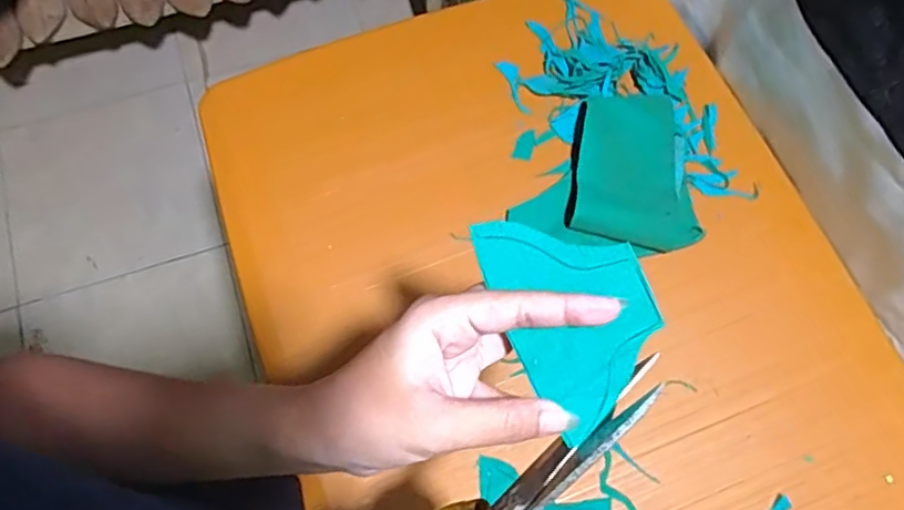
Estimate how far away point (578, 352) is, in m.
0.267
